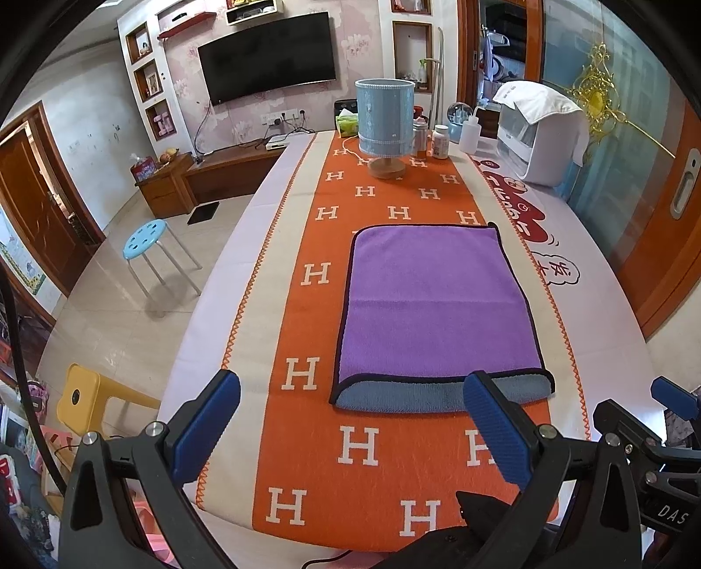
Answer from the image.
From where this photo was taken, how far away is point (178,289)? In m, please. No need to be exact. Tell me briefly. From where the picture was taken, point (178,289) is about 1.51 m away.
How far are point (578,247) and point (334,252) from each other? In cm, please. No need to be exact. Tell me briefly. Point (578,247) and point (334,252) sit about 56 cm from each other.
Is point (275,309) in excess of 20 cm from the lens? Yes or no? yes
